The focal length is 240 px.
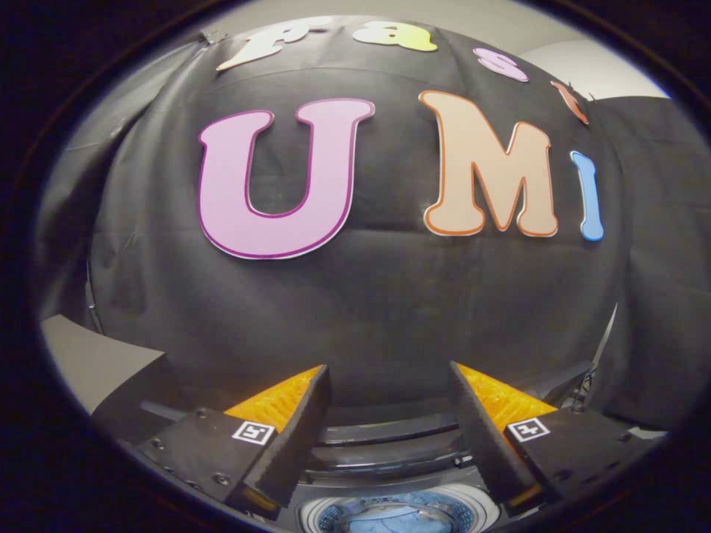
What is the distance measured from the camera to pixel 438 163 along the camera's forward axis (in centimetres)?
34.0

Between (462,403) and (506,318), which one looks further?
(506,318)

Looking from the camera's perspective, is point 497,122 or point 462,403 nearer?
point 462,403

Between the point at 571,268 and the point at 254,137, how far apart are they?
0.692 m

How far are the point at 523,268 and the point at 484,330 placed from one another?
0.153 meters

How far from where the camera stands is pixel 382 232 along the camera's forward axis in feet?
1.141

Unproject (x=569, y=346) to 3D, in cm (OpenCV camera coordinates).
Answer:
(52.3, 22.6, 39.4)

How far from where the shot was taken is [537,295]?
0.375 m

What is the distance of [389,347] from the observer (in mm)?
365

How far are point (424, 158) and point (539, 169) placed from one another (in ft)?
0.866

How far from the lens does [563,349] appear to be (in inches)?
15.46

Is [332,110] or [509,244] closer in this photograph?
[332,110]

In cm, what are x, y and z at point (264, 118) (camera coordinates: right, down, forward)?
(-16.8, -28.9, 31.8)

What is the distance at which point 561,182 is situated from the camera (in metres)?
0.364

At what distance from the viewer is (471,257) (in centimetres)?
35.9

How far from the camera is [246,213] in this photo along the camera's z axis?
33.6 cm

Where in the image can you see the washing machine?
(388, 451)

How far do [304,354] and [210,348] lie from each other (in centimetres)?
17.6
